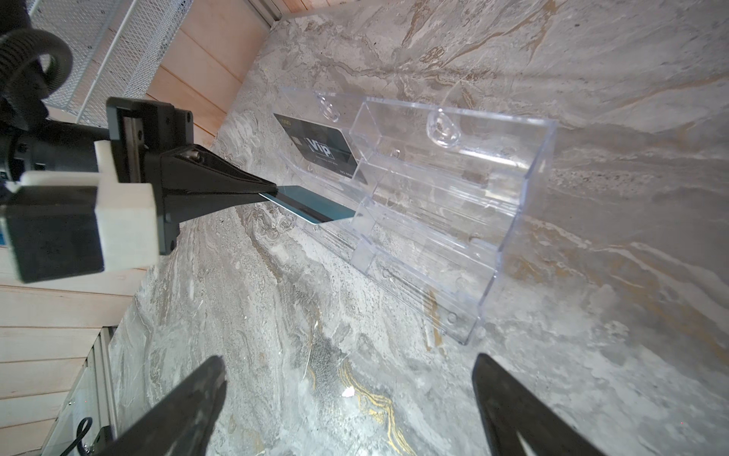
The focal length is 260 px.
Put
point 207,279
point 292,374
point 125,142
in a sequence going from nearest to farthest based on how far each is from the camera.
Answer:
point 125,142 < point 292,374 < point 207,279

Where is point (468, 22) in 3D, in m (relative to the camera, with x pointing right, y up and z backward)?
(0.120, 0.185, -0.251)

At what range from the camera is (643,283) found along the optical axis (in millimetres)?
140

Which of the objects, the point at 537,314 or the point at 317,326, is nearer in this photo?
the point at 537,314

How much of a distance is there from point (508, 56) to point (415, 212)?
0.148 metres

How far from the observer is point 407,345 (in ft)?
0.651

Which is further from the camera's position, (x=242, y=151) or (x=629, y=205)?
(x=242, y=151)

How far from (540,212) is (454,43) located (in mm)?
181

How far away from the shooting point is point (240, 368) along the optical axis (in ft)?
0.953

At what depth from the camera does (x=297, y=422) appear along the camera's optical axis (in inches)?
9.10

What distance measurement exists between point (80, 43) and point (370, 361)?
0.575 metres

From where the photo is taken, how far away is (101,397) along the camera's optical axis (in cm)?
46.2

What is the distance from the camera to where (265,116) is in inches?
16.62

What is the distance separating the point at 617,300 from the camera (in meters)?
0.143

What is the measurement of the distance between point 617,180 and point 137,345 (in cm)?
64.4

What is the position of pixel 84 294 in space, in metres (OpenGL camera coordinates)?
(-0.533, -0.136, -0.519)

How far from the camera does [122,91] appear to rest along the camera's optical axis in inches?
14.57
